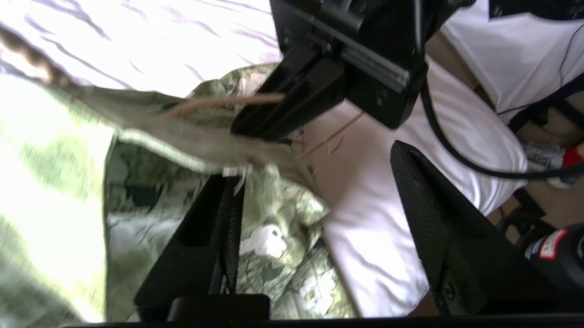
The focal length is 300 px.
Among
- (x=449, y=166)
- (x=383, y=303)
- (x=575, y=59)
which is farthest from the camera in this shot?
(x=575, y=59)

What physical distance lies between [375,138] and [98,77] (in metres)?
0.402

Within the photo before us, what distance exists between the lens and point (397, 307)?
37.0 centimetres

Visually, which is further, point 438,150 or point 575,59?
point 575,59

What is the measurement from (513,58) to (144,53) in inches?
41.09

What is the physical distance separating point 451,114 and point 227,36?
38.2 centimetres

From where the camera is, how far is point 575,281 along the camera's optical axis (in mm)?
295

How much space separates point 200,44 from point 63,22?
0.647ft

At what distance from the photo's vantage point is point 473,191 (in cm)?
45.0

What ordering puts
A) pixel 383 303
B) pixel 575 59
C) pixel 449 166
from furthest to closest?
pixel 575 59 > pixel 449 166 > pixel 383 303

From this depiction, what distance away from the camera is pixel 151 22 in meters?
0.454

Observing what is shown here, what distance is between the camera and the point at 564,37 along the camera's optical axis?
81.5 cm

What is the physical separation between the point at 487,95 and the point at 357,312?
100.6 cm

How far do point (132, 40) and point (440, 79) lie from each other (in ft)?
1.647

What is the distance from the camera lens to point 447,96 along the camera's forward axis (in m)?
0.493

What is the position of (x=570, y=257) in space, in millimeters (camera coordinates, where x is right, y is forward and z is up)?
(285, 298, -92)

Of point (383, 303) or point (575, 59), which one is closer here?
point (383, 303)

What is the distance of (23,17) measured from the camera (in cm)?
42.4

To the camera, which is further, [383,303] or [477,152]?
[477,152]

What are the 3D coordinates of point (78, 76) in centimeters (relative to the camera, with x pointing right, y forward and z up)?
(-29.1, 40.2, 12.6)

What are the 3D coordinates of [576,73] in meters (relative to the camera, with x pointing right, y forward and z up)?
(0.875, 0.895, 0.290)

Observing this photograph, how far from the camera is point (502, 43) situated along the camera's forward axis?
0.911 metres

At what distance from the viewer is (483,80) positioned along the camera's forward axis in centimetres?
100.0
